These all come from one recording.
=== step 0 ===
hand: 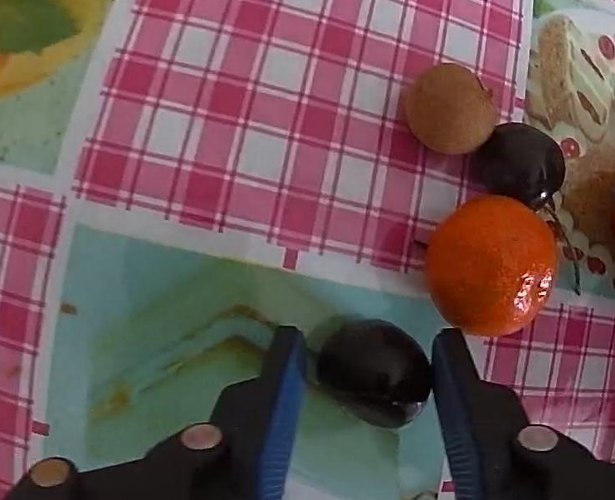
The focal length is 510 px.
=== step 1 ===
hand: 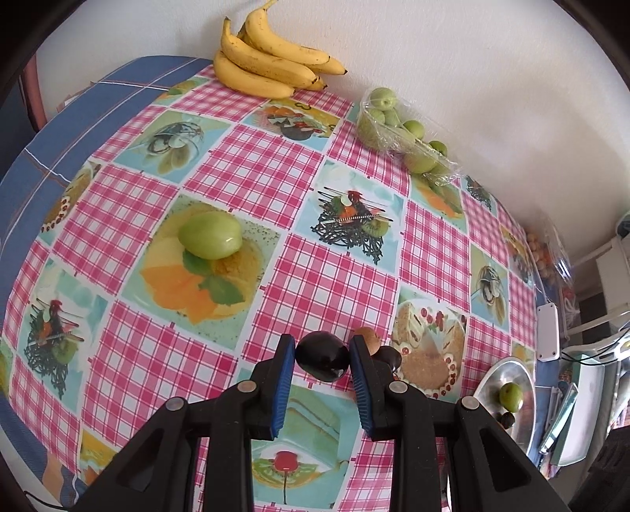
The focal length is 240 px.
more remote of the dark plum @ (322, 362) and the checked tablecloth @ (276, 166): the checked tablecloth
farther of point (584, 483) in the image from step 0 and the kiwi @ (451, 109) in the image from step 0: the kiwi @ (451, 109) in the image from step 0
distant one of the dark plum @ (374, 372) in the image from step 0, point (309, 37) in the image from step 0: point (309, 37) in the image from step 0
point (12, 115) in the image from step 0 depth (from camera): 12 cm
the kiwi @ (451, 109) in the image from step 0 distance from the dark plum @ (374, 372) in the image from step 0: 7 cm
